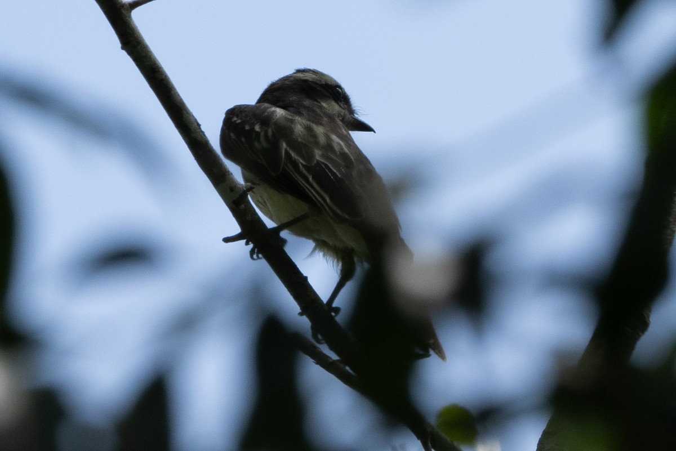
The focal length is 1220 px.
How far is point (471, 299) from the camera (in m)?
0.270
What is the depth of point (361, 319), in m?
0.272
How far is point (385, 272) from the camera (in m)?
0.273
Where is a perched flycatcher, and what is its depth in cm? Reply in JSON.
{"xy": [314, 170], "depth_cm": 51.9}
